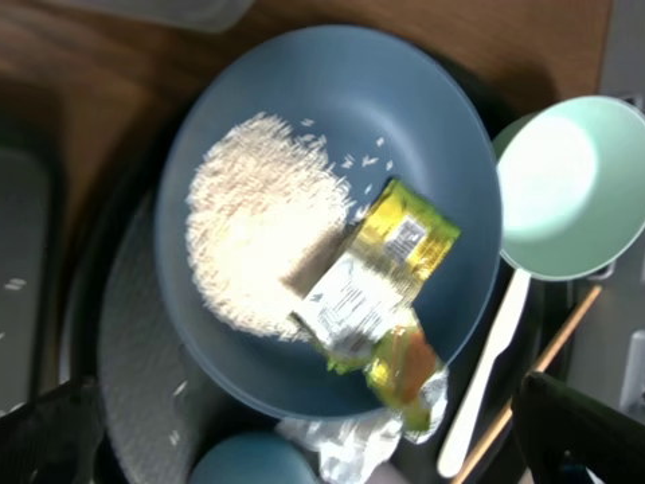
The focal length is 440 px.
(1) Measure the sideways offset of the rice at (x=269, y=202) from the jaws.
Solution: 22 mm left
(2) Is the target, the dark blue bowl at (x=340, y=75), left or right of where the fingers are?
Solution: right
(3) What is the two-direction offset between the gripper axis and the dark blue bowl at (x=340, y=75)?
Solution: 18 mm right and 49 mm up
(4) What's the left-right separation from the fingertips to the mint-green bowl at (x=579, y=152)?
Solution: 194 mm right
